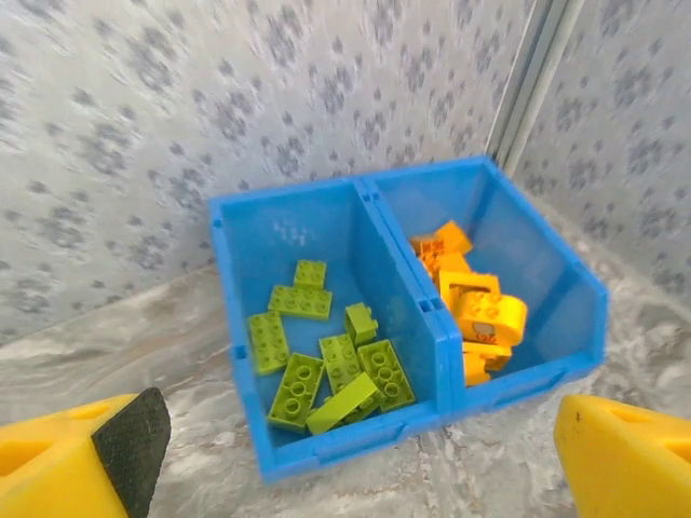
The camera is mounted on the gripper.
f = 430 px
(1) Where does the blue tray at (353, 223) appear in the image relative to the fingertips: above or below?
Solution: above
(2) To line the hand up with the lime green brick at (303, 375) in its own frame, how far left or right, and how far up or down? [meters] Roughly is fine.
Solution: 0.05 m to the left, then 0.19 m down
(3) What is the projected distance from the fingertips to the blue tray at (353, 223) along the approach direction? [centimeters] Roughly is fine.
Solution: 35 cm
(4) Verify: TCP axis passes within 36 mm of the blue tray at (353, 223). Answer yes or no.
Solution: no
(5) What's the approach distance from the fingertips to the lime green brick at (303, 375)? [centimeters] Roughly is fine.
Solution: 24 cm
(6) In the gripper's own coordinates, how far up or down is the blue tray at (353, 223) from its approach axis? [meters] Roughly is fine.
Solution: 0.09 m down
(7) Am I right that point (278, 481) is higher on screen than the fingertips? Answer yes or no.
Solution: no
